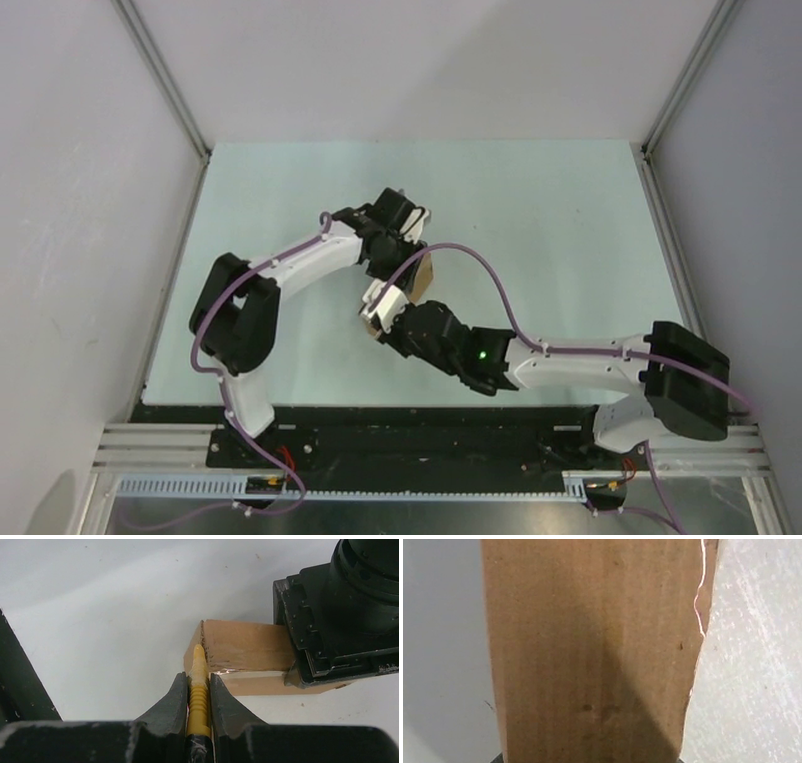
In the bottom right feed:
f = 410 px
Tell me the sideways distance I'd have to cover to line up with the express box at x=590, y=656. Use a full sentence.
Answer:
With respect to the gripper tips, the lateral displacement of the express box at x=590, y=656 is 1 millimeter right.
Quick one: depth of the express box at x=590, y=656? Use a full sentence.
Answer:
From where the picture was taken, the express box at x=590, y=656 is about 93 millimeters away.
